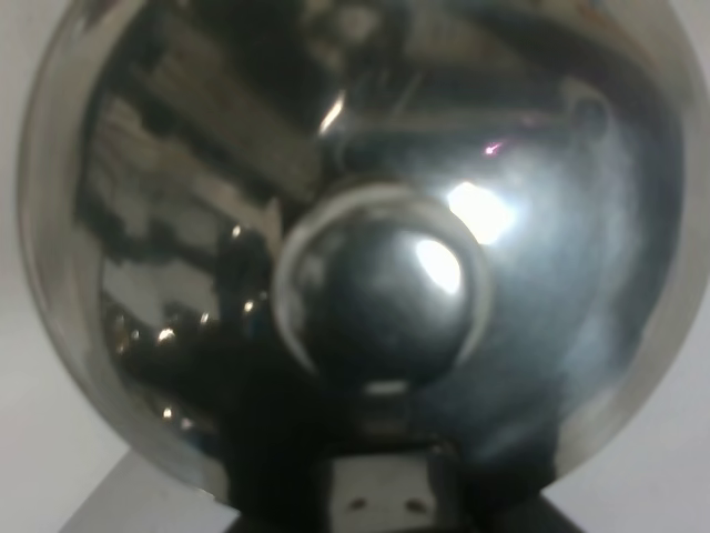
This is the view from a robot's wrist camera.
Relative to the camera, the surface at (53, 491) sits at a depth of 34.5 centimeters.
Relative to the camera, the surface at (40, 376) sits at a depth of 27.7 centimeters.
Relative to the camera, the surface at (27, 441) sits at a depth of 30.1 centimeters.
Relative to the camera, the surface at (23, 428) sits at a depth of 29.2 centimeters.
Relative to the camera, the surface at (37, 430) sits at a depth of 30.0 centimeters.
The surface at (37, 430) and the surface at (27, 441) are 0.7 centimeters apart.
